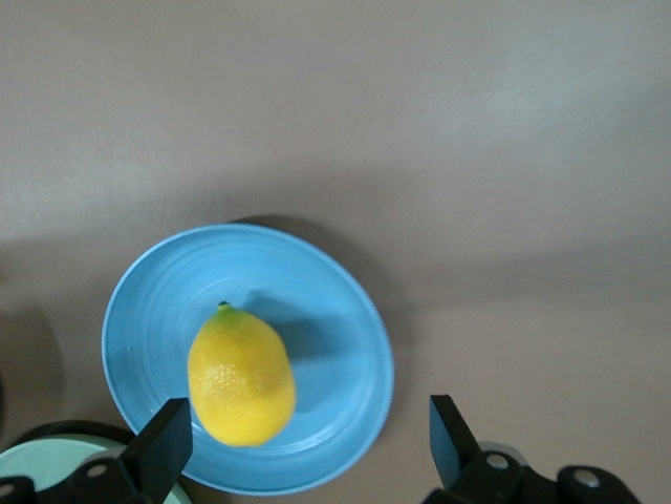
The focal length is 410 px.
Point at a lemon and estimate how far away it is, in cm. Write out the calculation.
Pixel: (241, 378)
Edges: (241, 310), (241, 445)
Size in pixels = 445 - 310 = 135 px
Real size ≈ 8.1 cm
Depth = focal length × real size / size in pixels = 410 × 8.1 / 135 = 24.6 cm
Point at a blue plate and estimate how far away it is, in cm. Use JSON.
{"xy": [257, 268], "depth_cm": 26.9}
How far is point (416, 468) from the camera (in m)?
0.300
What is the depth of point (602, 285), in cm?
25.2
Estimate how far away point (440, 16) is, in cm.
22.8
